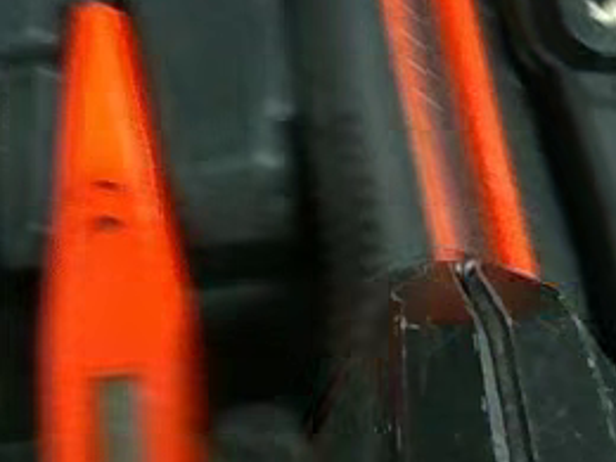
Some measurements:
Prompt: Of the two, point (439, 425) and the all-orange tester pen at (107, 456), which is closest to the camera?
(A) point (439, 425)
(B) the all-orange tester pen at (107, 456)
Response: A

Prompt: What distance separates point (36, 432) from the all-orange tester pen at (107, 456)?
(A) 15 millimeters
(B) 30 millimeters
Response: A

Prompt: Give me the depth of point (271, 257).
(A) 124 millimeters
(B) 198 millimeters
(C) 78 millimeters
(D) 49 millimeters
Response: A

Prompt: Depth estimate for point (5, 233), please.
(A) 185 millimeters
(B) 122 millimeters
Response: B

Prompt: Point (145, 117) is how far from the camera?
(A) 123 millimeters
(B) 77 millimeters
Response: A

Prompt: dist point (325, 214) to point (5, 233)?
(A) 85 millimeters
(B) 9 millimeters
(C) 20 millimeters
(D) 41 millimeters
Response: D

Prompt: I want to know how far point (325, 214) is from the camera.
(A) 57 millimeters
(B) 82 millimeters
(C) 118 millimeters
Response: C

